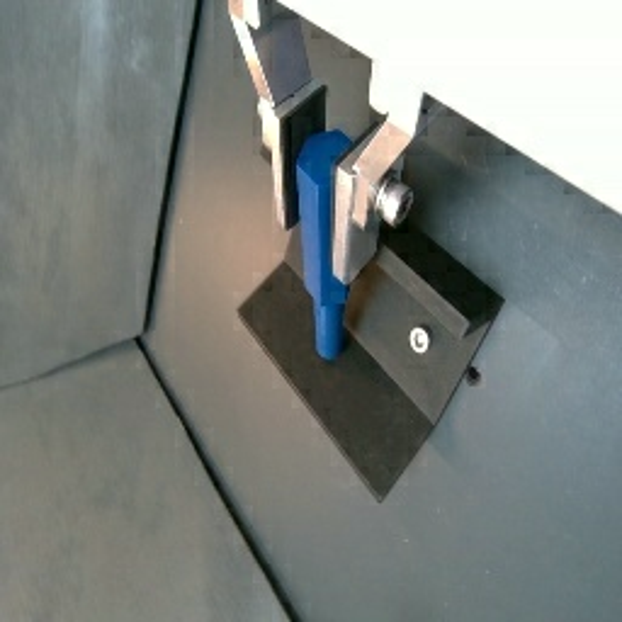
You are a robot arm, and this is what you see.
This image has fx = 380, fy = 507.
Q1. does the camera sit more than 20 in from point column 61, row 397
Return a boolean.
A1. false

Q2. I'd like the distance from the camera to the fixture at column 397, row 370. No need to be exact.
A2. roughly 20 cm

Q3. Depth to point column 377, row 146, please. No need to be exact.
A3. roughly 11 cm

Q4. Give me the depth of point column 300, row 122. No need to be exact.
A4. roughly 13 cm

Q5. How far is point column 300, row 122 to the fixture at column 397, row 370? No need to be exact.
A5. roughly 11 cm

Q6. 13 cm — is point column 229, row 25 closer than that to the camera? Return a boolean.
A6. false

